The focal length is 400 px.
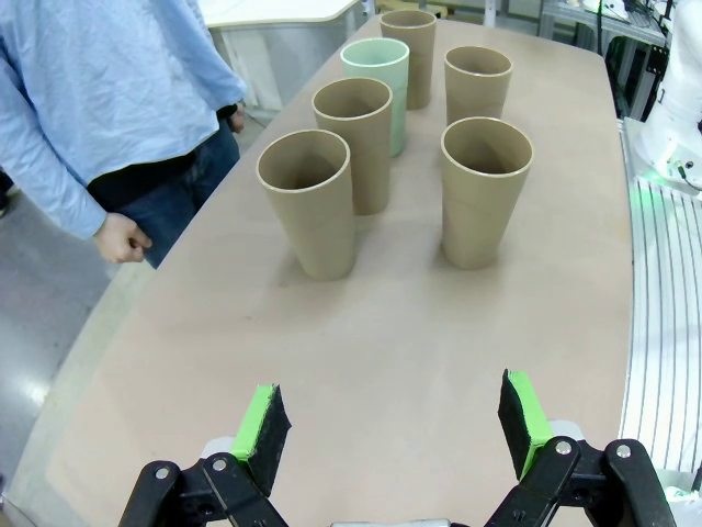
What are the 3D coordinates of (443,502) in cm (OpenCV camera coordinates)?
(8.5, 21.5, 31.9)

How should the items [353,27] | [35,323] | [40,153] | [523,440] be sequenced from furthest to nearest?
[35,323], [353,27], [40,153], [523,440]

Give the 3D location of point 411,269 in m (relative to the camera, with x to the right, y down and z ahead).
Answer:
(0.070, -0.001, 0.463)

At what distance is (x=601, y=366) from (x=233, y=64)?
7.965 ft

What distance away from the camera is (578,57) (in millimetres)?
725

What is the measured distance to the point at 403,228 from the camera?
497 mm

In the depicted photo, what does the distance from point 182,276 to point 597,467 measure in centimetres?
50.9

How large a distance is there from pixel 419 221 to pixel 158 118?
42.1cm

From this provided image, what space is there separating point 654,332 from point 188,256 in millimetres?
727

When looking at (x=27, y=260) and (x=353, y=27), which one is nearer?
(x=353, y=27)

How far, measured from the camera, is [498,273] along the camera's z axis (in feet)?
1.46

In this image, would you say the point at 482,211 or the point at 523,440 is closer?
the point at 523,440

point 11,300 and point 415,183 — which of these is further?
point 11,300

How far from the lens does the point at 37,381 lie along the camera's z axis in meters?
1.43

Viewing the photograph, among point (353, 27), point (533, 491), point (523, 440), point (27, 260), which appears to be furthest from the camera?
point (27, 260)

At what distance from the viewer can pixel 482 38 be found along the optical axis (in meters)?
0.79

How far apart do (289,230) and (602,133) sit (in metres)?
0.57

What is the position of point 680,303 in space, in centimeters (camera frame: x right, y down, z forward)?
(57.7, 5.8, 52.7)

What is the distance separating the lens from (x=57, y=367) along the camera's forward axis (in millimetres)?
1469

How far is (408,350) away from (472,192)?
174 millimetres

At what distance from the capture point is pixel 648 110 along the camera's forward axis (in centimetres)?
154.4

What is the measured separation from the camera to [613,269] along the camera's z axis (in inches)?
16.87

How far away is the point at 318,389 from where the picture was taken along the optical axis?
0.40m
